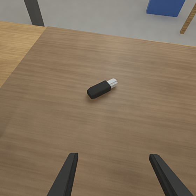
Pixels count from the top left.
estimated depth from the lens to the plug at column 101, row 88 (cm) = 20.5
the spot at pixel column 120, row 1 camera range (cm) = 199.9
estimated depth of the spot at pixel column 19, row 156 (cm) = 15.8
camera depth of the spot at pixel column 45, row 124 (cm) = 18.2
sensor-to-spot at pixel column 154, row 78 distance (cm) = 23.9
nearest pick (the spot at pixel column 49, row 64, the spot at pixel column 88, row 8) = spot at pixel column 49, row 64
